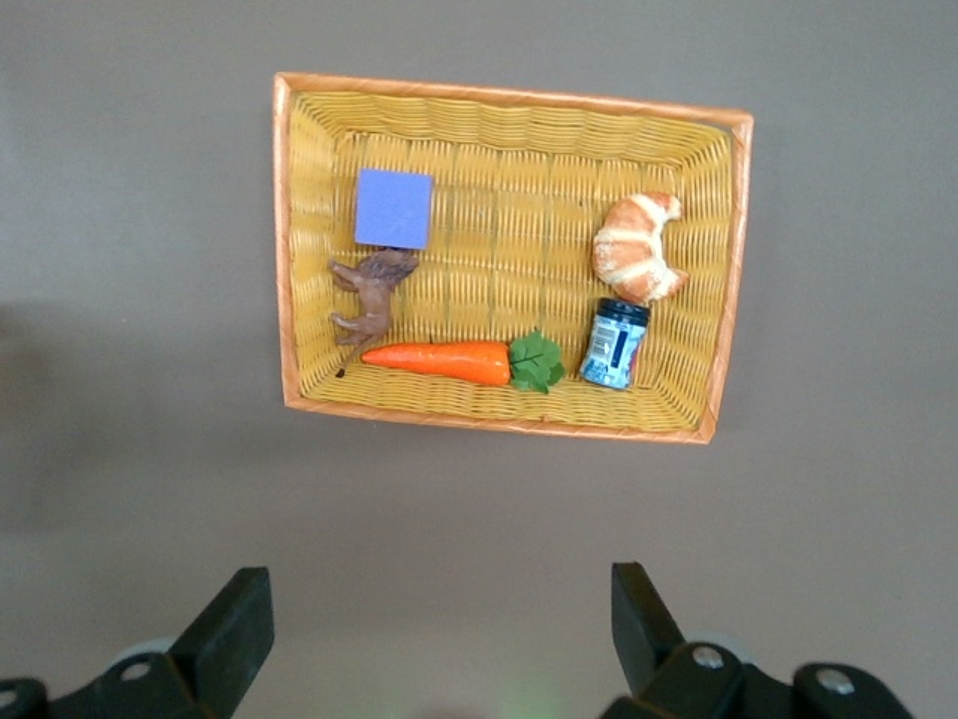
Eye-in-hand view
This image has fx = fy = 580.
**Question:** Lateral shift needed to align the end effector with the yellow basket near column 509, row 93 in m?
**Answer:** right 0.035 m

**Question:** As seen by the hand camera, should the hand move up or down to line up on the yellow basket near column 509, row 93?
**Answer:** up

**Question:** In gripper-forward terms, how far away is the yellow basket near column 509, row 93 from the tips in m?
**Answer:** 0.325 m

